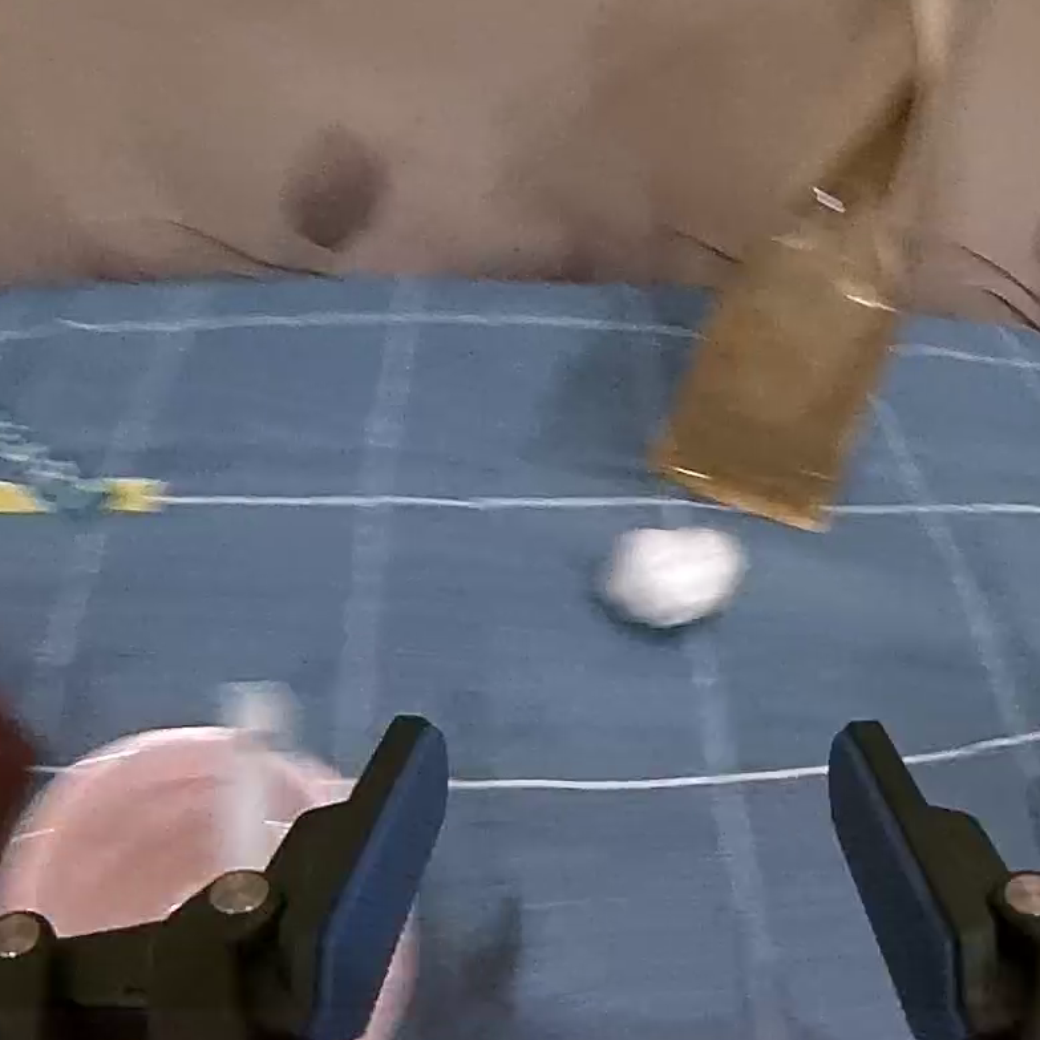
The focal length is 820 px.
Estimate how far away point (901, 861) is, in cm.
8.2
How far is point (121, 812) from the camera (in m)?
0.164
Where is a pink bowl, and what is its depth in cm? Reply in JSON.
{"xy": [173, 833], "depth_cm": 17.4}
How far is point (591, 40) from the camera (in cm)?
34.9
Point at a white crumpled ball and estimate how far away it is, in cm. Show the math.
Location: (671, 577)
Edge pixels: (601, 577), (744, 577)
Apparent size = 744 - 601 = 143 px
Actual size: about 5.2 cm
Depth = focal length * actual size / apparent size = 820 * 5.2 / 143 = 29.8 cm
